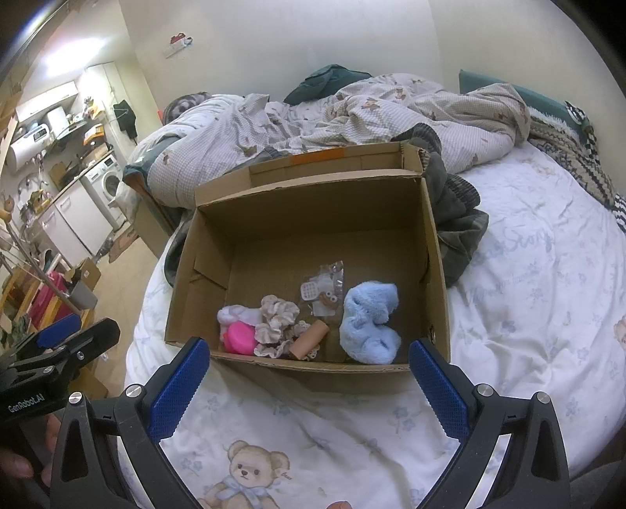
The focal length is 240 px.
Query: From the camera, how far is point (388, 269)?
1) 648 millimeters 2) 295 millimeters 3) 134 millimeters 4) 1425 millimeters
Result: 2) 295 millimeters
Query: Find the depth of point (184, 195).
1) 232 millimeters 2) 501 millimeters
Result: 2) 501 millimeters
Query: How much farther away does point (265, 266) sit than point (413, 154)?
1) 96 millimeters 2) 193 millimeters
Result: 1) 96 millimeters
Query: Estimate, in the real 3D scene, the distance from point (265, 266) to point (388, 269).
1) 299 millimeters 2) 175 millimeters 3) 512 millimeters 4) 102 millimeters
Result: 2) 175 millimeters
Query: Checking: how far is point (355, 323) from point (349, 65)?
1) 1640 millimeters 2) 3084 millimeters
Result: 1) 1640 millimeters
